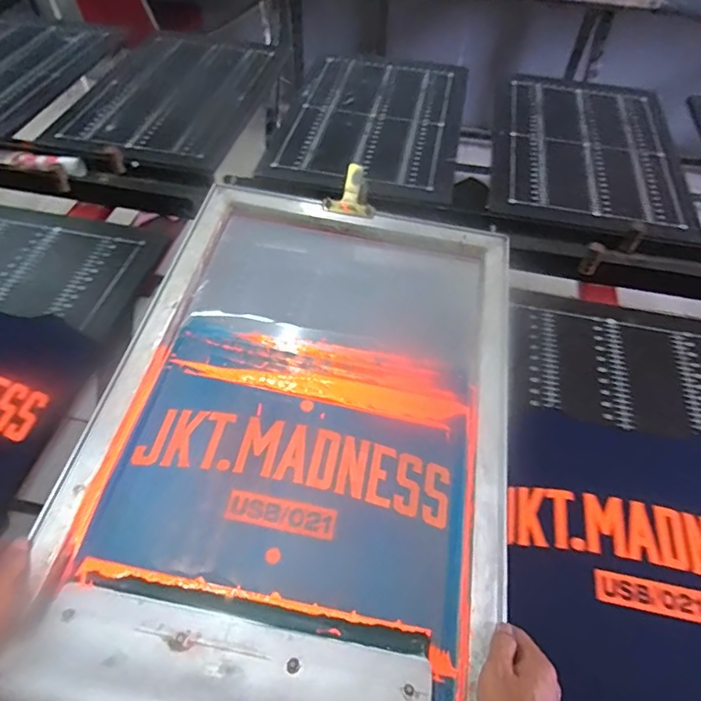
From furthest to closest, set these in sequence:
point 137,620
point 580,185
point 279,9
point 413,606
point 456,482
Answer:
point 279,9 → point 580,185 → point 456,482 → point 413,606 → point 137,620

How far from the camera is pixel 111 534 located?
0.514 m

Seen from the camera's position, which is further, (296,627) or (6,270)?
(6,270)

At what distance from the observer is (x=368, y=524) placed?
54.5 cm

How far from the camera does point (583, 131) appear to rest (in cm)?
110.5

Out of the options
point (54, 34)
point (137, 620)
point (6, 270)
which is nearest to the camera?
point (137, 620)

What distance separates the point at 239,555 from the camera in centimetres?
51.7

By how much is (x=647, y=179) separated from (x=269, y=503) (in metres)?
0.971

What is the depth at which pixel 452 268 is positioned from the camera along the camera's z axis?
2.480 ft

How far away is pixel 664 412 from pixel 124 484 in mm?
692

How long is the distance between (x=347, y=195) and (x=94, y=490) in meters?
0.539

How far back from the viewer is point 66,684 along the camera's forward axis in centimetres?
40.0

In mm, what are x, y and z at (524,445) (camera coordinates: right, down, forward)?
(225, 123, 648)

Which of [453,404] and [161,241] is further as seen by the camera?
[161,241]

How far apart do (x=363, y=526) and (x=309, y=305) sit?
36.2 centimetres

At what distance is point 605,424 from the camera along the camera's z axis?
0.676 metres

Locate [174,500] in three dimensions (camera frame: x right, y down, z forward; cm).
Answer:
(-19.0, 16.2, 53.9)

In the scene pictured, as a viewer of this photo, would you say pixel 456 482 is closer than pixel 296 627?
No

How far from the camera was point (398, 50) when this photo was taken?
2216mm

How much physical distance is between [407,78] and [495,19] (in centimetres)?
116.5

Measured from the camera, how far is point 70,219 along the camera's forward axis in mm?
925

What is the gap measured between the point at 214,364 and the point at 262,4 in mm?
1852

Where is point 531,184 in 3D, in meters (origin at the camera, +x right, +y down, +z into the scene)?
(0.355, -0.326, 0.983)
